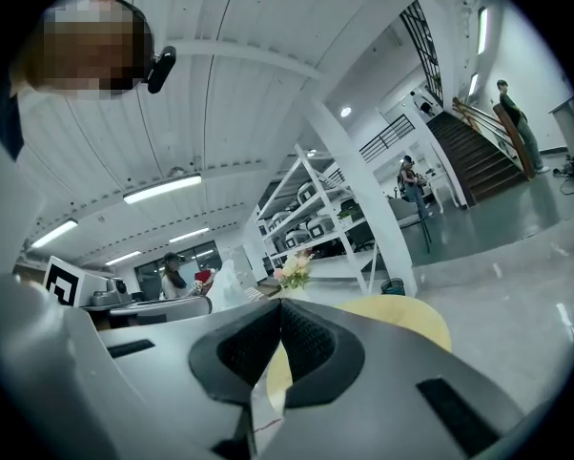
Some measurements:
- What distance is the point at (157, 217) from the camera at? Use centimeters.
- 272.6 centimeters.
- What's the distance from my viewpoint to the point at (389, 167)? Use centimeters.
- 556.5 centimeters.
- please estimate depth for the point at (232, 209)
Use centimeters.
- 424.4 centimeters.
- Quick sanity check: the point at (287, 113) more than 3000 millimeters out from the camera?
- Nope.
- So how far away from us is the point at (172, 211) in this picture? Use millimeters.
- 2843 millimeters.
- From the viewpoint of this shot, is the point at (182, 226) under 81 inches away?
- Nope.
